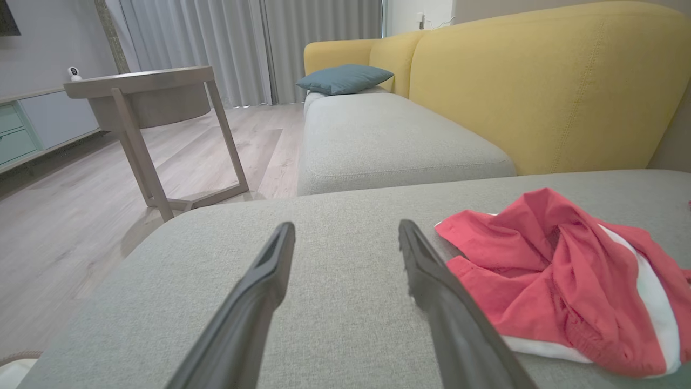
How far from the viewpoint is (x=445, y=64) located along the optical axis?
3.598ft

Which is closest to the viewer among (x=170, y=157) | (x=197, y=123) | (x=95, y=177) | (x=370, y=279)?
(x=370, y=279)

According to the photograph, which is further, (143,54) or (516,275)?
(143,54)

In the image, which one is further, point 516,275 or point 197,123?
point 197,123

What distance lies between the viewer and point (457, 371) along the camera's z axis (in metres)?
0.059

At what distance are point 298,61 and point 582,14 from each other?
11.009 feet

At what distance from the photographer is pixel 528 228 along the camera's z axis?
0.249 metres

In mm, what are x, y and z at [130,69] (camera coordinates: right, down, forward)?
(-2421, -1534, 2852)

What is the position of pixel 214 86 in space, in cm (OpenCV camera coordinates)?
(-52.5, -48.0, 104.4)

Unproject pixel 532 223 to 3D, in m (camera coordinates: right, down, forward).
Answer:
(0.177, 0.017, 0.246)

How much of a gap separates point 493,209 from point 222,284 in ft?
1.187

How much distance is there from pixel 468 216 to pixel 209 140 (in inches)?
90.55

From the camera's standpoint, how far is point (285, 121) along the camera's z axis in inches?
102.61

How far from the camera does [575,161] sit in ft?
1.973

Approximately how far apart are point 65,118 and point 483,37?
2.668 m

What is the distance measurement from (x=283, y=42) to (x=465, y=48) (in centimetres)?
296.8

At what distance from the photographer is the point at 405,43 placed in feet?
5.129

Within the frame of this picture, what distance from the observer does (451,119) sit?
1057 mm

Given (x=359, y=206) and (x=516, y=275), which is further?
(x=359, y=206)

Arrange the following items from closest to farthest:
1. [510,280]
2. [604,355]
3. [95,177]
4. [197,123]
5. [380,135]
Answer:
[604,355]
[510,280]
[380,135]
[95,177]
[197,123]

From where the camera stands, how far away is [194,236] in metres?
0.374

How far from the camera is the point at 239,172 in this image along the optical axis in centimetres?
124.3

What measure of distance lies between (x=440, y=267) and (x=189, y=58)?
13.515 ft
